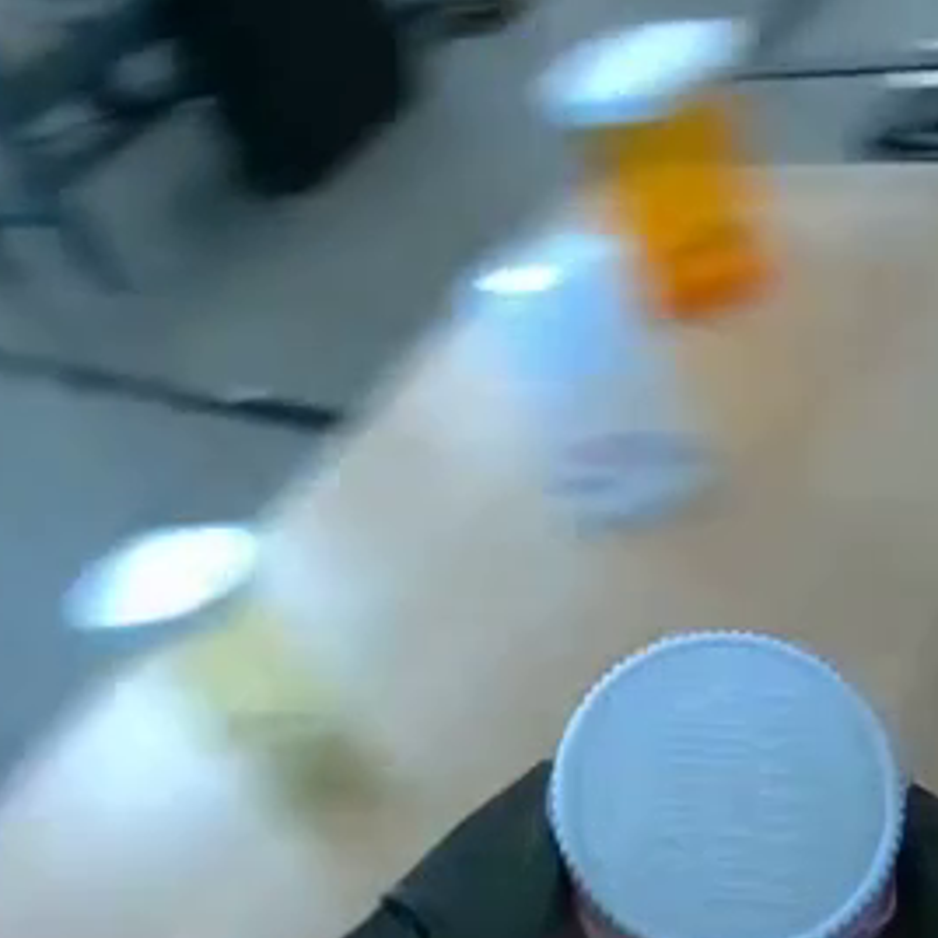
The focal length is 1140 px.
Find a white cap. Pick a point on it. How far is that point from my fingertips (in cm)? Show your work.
Where the fingertips would meet: pixel (732, 820), depth ≈ 11.0 cm
White cap: pixel (726, 785), depth ≈ 8.5 cm
Ahead = object depth - fingertip depth = 8.5 - 11.0 = -2.5 cm
Right of the fingertips ≈ -0.3 cm
Down from the fingertips ≈ -0.7 cm
Total distance = √(ahead² + right² + down²) = √((-2.5)² + (-0.3)² + (-0.7)²) = 2.6 cm
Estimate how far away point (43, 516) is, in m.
2.369
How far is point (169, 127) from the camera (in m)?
3.698
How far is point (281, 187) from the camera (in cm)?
323.4
